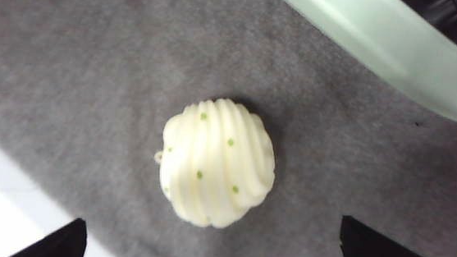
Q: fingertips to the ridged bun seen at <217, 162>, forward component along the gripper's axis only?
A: 3.9 cm
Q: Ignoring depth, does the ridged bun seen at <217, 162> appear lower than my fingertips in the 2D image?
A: no
